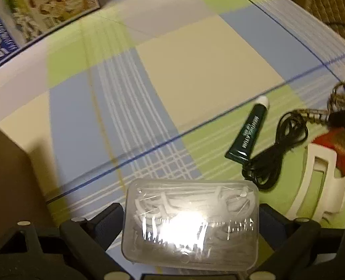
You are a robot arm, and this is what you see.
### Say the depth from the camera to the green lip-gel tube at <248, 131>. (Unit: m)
0.242

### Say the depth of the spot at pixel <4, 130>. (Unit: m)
0.316

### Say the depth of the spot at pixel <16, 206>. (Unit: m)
0.178

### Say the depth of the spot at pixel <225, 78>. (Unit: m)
0.294

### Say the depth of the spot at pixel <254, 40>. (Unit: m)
0.324

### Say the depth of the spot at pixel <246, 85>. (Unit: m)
0.284

